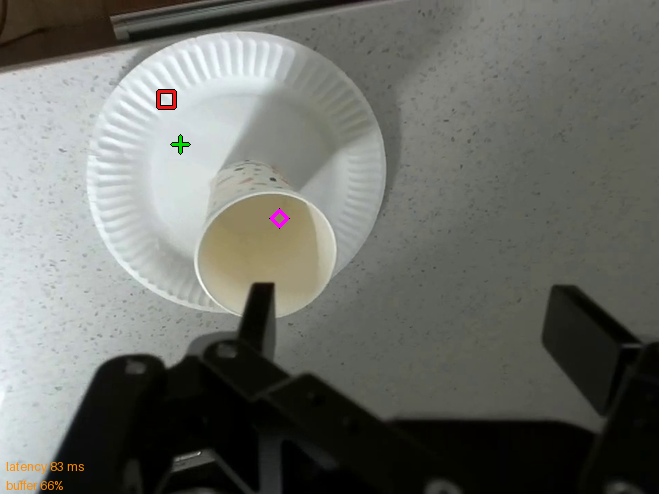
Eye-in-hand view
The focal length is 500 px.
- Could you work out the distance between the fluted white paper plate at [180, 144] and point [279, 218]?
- 9.2 centimetres
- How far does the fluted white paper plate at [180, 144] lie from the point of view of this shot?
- 36.8 centimetres
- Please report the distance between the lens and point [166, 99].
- 34.7 centimetres
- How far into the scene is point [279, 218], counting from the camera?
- 39.4 centimetres
